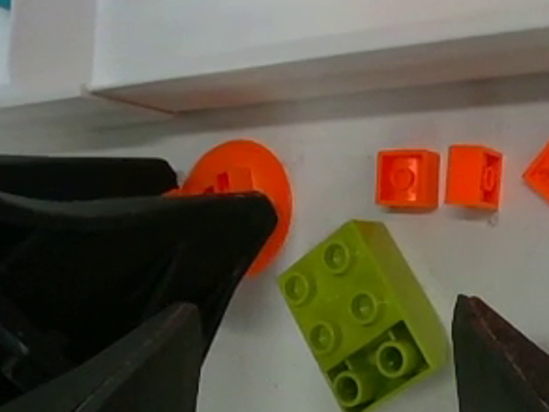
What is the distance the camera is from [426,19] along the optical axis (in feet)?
0.695

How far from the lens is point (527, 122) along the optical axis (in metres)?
0.194

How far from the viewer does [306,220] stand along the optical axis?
0.774 feet

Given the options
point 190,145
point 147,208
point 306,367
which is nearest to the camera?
point 147,208

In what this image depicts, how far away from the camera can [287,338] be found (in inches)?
9.33

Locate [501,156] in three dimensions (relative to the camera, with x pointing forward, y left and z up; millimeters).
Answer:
(196, -61, 13)

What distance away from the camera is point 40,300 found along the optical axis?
0.558 ft

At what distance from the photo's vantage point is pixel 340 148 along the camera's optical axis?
23.0 centimetres

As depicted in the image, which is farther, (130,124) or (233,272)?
(130,124)

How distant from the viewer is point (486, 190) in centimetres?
18.9

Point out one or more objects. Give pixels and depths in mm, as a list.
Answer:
- lime green brick (360, 315): 199 mm

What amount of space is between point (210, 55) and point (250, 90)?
0.123 feet

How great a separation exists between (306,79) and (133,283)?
0.076m

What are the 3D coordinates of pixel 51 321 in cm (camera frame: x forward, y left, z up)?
(17.4, 5.0, -2.6)

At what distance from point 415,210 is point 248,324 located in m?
0.071

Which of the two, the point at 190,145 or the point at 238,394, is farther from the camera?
the point at 190,145

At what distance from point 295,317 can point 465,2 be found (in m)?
0.101

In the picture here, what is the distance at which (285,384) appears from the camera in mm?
236
